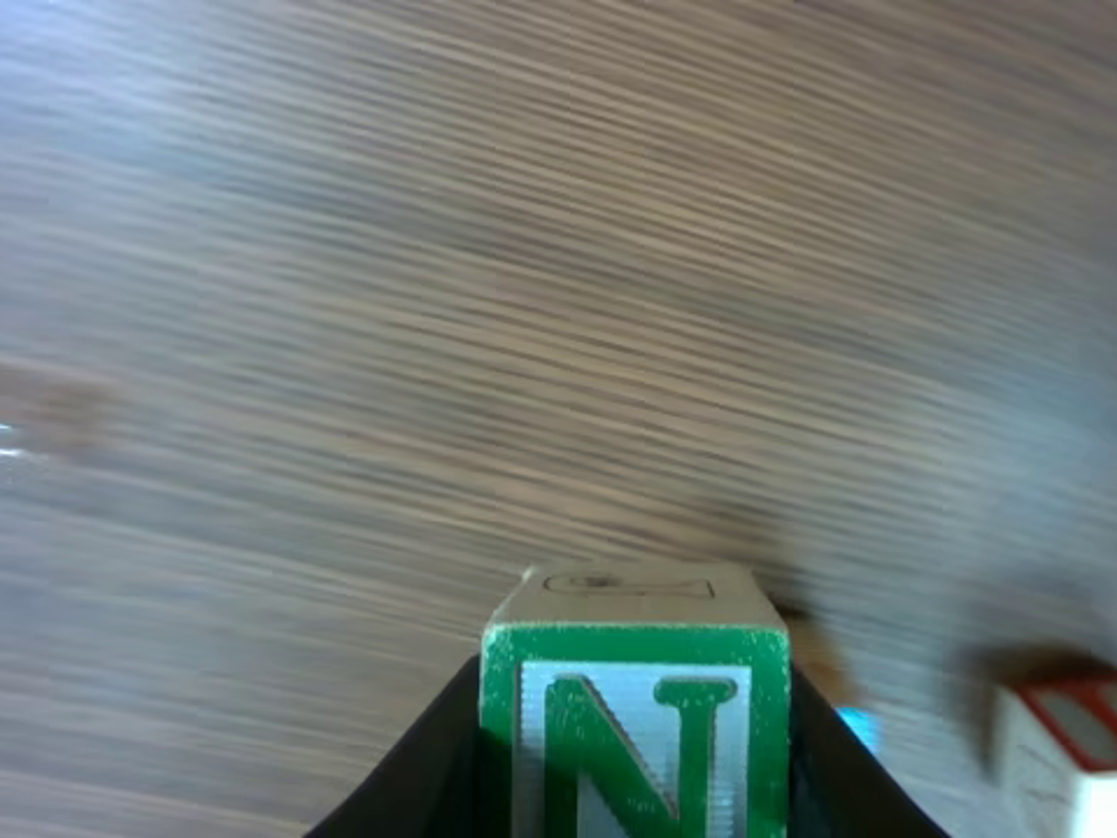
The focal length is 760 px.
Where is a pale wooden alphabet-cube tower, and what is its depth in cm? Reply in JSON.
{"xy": [636, 650], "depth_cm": 7.3}
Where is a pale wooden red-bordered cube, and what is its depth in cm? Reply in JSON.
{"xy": [1113, 771], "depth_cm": 14.5}
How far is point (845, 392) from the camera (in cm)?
14.8
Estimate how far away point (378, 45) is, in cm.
12.7
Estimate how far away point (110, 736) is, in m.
0.159
